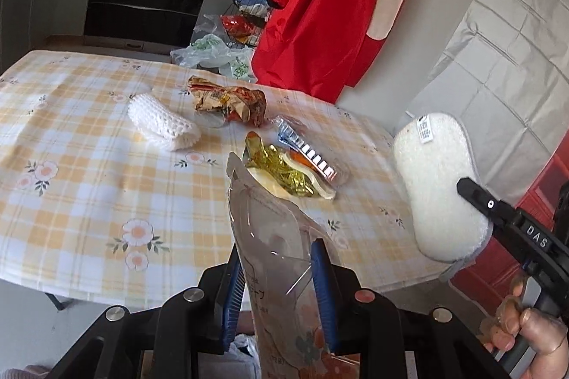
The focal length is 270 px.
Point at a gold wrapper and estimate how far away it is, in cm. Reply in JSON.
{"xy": [266, 158], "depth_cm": 44.2}
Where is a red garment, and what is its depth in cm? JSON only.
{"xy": [316, 48], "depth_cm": 67.2}
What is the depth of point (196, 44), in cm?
126.7
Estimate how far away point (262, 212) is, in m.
0.135
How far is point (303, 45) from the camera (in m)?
0.659
